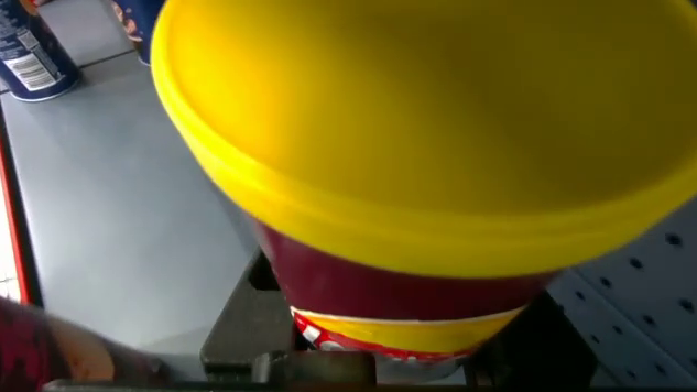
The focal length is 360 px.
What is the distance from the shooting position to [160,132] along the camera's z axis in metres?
0.341

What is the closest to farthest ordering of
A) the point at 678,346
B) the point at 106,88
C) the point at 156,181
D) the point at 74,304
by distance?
the point at 678,346 < the point at 74,304 < the point at 156,181 < the point at 106,88

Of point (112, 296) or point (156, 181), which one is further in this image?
point (156, 181)

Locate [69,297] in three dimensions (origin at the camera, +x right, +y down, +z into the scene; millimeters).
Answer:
(-190, 70, 244)

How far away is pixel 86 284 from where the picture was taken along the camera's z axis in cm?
25.0

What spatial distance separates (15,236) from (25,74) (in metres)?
0.169

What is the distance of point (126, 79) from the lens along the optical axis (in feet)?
1.260

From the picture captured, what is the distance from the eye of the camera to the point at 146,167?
0.315m

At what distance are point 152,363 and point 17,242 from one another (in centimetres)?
15.6

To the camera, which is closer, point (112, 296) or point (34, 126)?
point (112, 296)

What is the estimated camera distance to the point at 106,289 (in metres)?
0.249

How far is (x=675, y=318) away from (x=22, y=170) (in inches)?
18.33

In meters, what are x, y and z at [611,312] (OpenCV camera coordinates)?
(0.149, 0.066, 0.206)

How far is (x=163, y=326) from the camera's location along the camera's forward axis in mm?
236

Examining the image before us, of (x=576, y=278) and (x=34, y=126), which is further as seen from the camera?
(x=34, y=126)

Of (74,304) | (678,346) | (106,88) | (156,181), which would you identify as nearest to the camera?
(678,346)

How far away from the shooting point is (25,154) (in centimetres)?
31.7

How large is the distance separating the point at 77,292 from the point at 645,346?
35.2 centimetres

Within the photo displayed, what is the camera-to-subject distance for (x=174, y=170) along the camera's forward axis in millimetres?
314

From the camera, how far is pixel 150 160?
320 millimetres

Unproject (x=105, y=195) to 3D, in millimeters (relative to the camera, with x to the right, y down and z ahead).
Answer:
(-201, 0, 295)

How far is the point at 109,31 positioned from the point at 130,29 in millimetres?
135
